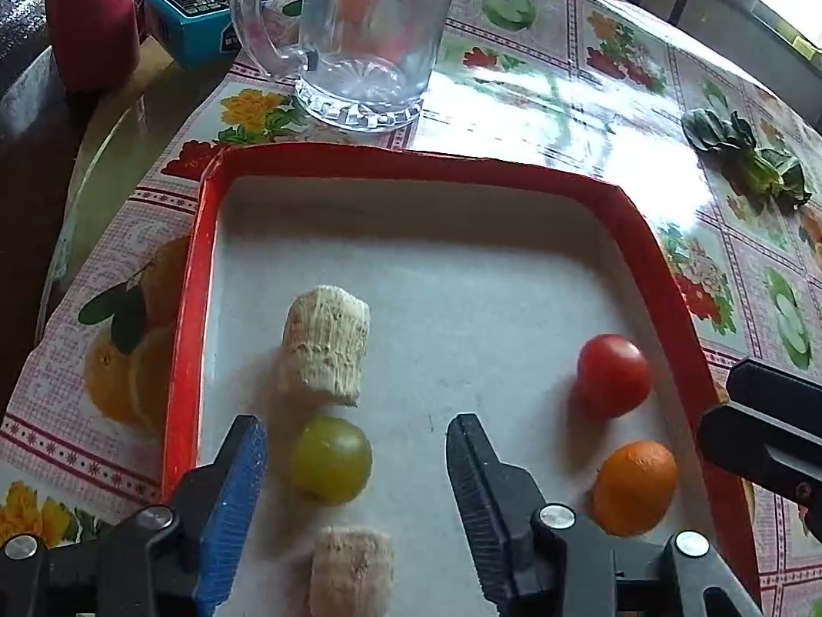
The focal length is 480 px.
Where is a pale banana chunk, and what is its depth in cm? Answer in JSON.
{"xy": [323, 348], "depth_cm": 14.8}
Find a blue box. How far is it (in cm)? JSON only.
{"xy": [191, 15], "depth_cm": 25.2}
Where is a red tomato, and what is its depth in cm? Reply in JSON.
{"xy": [614, 377], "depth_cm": 15.9}
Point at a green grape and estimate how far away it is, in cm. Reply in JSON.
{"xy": [331, 459], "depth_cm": 13.3}
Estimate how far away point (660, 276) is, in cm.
19.3
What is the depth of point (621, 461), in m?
0.140
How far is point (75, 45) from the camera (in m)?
0.265
